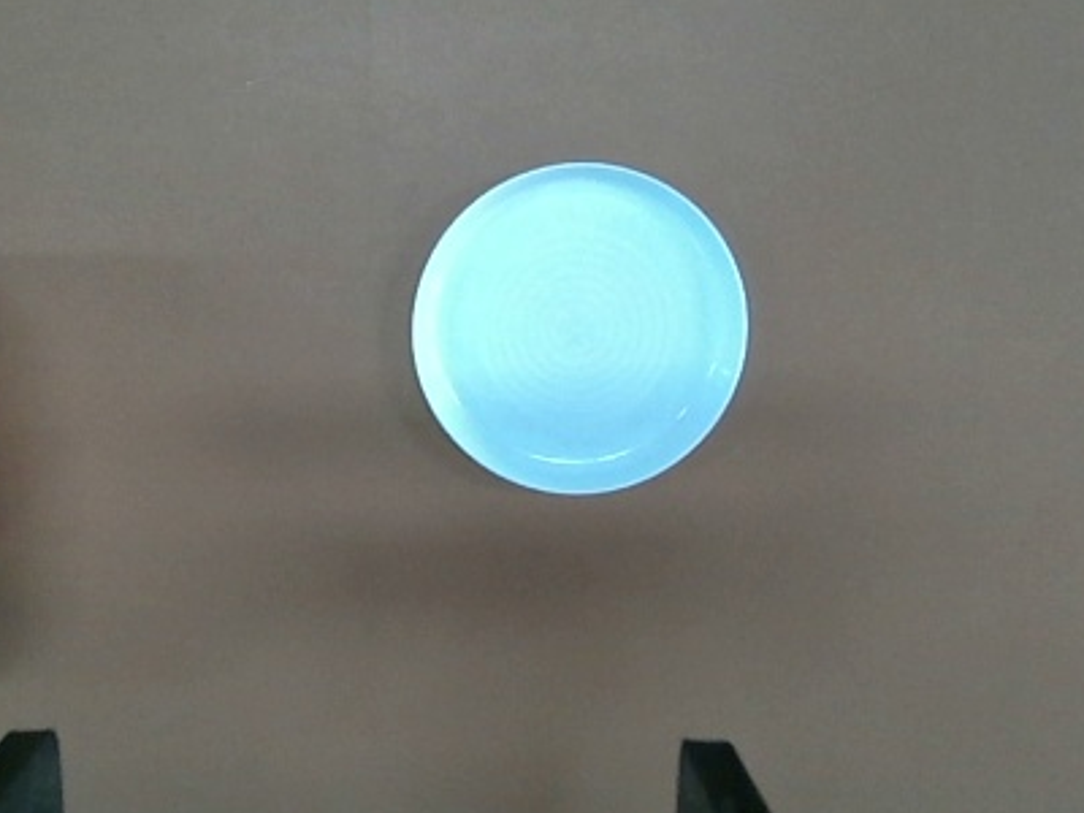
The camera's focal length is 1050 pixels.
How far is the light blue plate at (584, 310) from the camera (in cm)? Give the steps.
Actual size ≈ 18.3 cm
Edge pixels: (462, 446), (698, 210)
Apparent size = √((698 − 462)² + (446 − 210)²) = 334 px
Depth = focal length × actual size / apparent size = 1050 × 18.3 / 334 = 57.5 cm
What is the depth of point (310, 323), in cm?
59.9
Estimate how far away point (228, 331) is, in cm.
60.1
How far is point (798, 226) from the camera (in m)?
0.58
